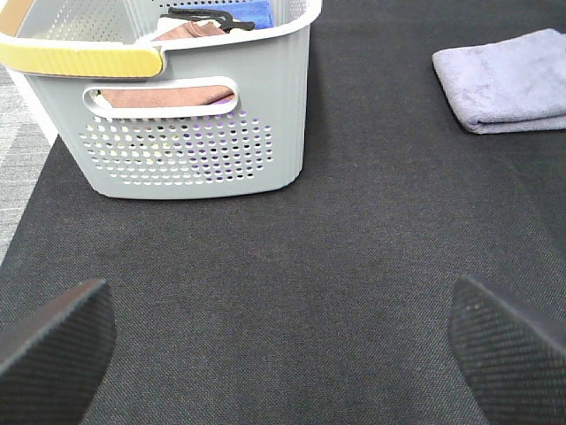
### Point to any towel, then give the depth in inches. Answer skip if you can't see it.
column 508, row 80, 20.7 inches

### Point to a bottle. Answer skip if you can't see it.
skip

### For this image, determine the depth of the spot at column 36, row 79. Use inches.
The spot at column 36, row 79 sits about 13.0 inches away.

